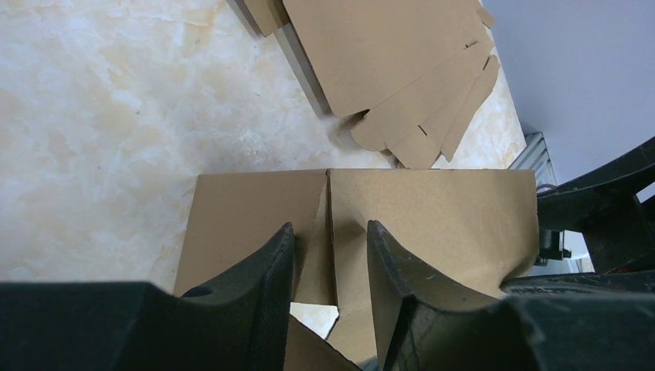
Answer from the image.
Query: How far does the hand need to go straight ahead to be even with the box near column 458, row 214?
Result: Roughly 3.0 centimetres
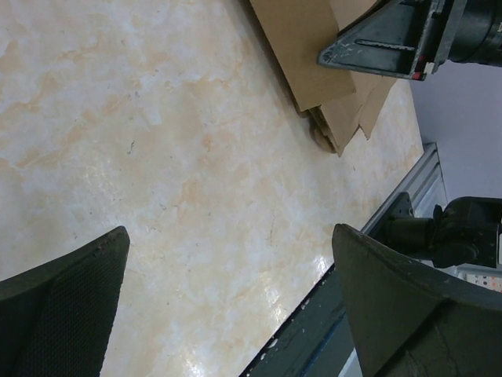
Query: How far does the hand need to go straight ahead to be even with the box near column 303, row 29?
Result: Roughly 23.5 centimetres
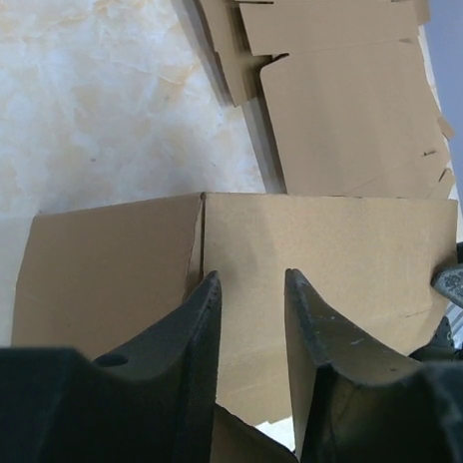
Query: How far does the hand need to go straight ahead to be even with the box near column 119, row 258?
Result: Roughly 3.6 centimetres
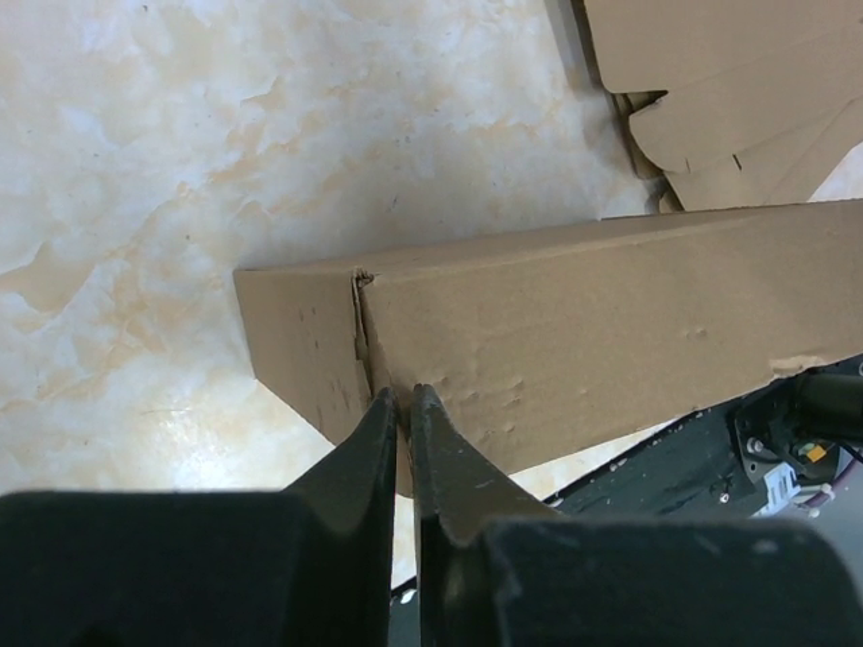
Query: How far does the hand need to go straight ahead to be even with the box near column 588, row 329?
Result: Roughly 3.0 centimetres
